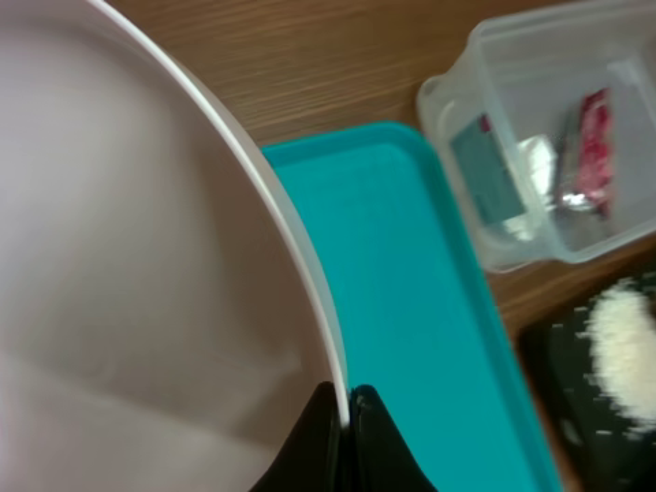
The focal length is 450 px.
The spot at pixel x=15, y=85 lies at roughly 12 centimeters from the camera.
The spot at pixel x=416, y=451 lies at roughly 34 centimeters from the camera.
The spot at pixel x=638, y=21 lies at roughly 41 centimeters from the camera.
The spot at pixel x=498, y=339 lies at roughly 37 centimeters from the camera.
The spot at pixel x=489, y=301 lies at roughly 37 centimeters from the camera.
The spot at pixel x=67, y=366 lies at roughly 15 centimeters from the camera.
